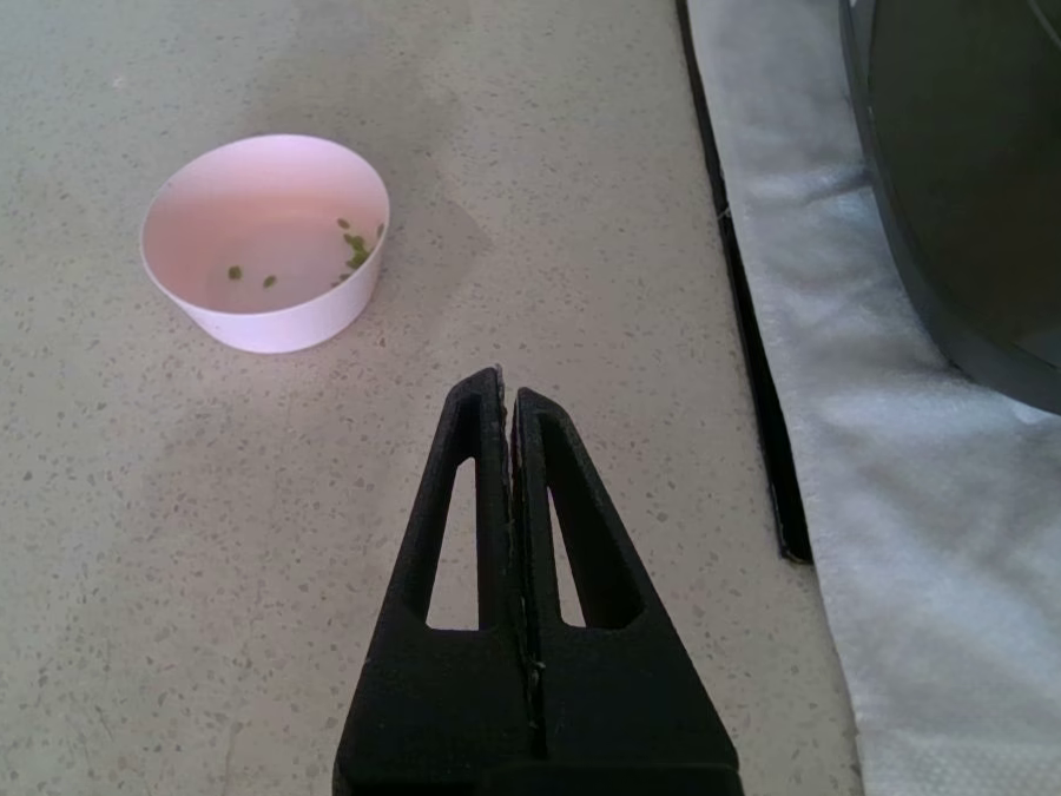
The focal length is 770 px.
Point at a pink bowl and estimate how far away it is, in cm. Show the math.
Position in the image: (263, 234)
Endpoints: (142, 244), (383, 244)
Size in pixels = 383 - 142 = 241 px
Real size ~ 11.5 cm
Distance = focal length * real size / size in pixels = 770 * 11.5 / 241 = 36.7 cm
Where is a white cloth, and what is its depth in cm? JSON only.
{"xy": [992, 508], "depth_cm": 31.5}
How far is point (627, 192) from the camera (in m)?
0.43
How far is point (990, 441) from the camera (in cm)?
32.9
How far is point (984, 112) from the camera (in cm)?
25.4
